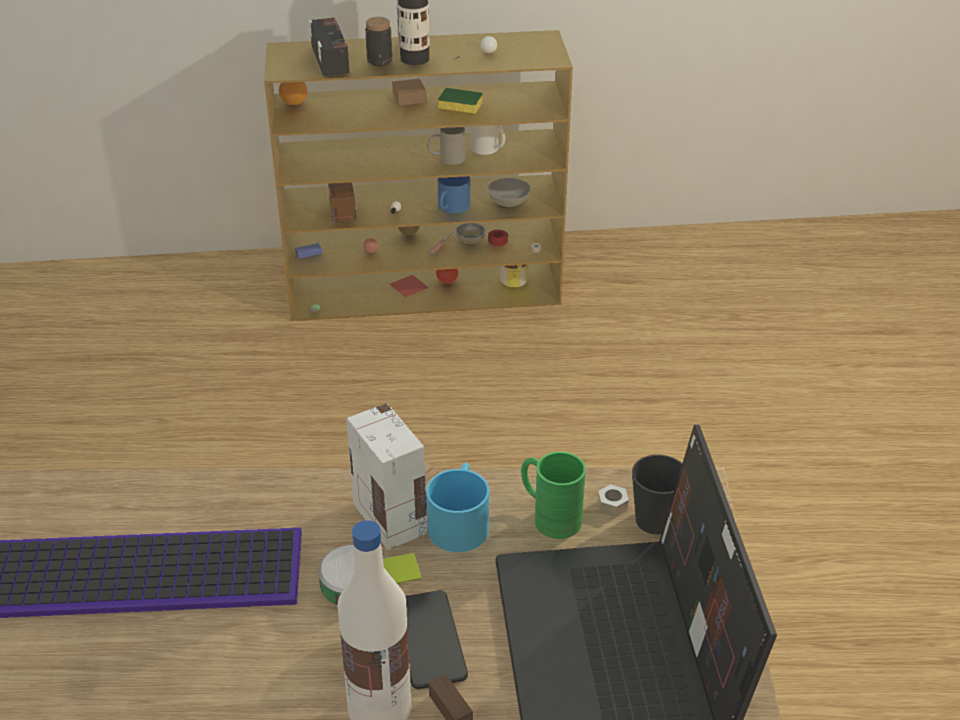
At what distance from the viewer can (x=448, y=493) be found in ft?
5.890

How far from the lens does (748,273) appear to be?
3.896 metres

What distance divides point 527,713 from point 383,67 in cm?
214.5

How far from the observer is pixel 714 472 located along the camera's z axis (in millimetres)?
1561

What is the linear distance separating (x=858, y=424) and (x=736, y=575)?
2.009m

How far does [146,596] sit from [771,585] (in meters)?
1.666

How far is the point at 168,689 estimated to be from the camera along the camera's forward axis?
5.165 feet

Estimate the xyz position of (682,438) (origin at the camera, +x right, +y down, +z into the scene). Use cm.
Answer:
(51.8, 20.1, 330.7)

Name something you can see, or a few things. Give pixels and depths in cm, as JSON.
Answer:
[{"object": "box", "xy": [388, 474], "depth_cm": 167.5}, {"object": "bottle", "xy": [374, 634], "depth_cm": 141.5}]

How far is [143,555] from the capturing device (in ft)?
5.665

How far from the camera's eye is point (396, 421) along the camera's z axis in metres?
1.721

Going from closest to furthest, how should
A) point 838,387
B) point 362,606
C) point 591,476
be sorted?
point 362,606, point 591,476, point 838,387

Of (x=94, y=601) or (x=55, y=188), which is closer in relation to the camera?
(x=94, y=601)

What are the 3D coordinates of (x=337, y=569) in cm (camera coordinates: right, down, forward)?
(-18.5, 27.3, 168.2)

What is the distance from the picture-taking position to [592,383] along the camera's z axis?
3482 mm

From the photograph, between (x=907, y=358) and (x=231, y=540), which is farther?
(x=907, y=358)

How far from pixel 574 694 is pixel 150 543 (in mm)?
609

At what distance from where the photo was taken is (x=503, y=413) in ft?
11.103
